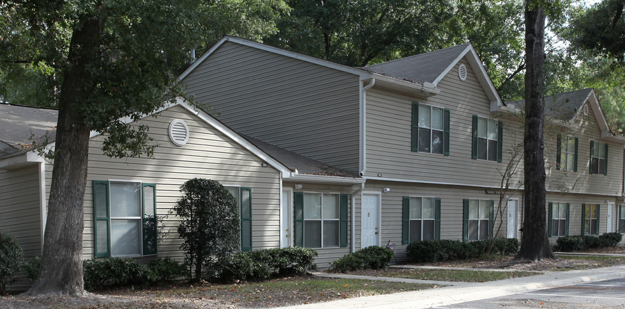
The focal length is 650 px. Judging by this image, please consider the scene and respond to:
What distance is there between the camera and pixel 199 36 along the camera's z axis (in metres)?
11.7

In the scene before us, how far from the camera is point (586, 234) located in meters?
32.9

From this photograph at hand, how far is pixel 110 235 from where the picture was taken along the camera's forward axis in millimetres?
13911

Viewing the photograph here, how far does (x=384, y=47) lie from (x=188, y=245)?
73.2 ft

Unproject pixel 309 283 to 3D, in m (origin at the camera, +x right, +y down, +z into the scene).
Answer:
(-0.06, 2.86, 14.64)

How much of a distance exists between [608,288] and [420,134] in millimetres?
9087

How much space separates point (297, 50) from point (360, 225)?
50.0 feet

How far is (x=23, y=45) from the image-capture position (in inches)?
475

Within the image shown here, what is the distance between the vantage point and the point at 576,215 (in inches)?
1260

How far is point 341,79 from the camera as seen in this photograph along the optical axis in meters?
20.3

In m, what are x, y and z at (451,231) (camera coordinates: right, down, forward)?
(5.07, 2.81, 23.91)

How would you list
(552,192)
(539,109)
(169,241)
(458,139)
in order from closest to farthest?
1. (169,241)
2. (539,109)
3. (458,139)
4. (552,192)

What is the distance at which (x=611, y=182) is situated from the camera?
1360 inches

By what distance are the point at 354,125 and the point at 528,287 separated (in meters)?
7.56

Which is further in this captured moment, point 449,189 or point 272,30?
point 272,30

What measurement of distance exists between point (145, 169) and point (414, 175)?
1010cm

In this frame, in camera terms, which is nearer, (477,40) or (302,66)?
(302,66)

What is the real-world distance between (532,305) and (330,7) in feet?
82.9

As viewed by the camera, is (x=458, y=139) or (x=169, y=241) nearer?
(x=169, y=241)

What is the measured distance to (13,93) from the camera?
3531 cm

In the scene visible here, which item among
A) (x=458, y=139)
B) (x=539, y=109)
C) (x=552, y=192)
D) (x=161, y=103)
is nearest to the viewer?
(x=161, y=103)

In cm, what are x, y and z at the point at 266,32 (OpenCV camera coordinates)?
(-217, -576, 3083)

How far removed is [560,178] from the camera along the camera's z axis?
29.3 metres
